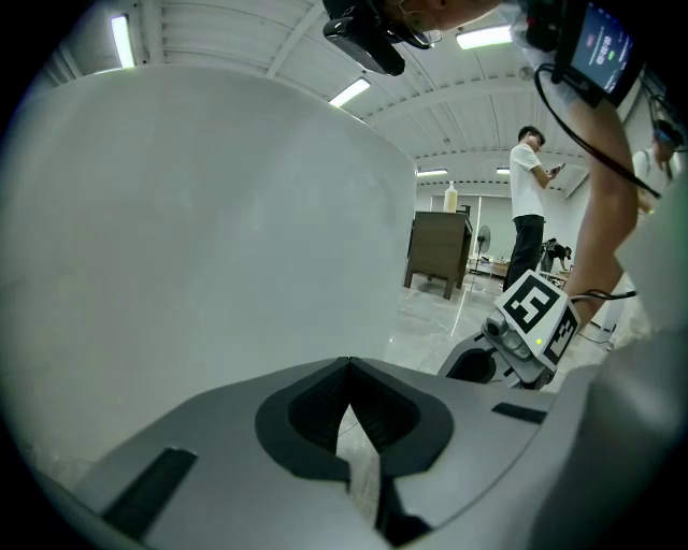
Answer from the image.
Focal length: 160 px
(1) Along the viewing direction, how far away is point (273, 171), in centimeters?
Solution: 16.9 centimeters.
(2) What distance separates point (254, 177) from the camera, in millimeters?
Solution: 160 millimeters.
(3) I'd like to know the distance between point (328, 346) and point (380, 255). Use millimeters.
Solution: 207 millimeters.
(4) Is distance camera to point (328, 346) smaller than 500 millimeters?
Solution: Yes.
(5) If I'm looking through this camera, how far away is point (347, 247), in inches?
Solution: 10.3 inches.
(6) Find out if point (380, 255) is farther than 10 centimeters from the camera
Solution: Yes.
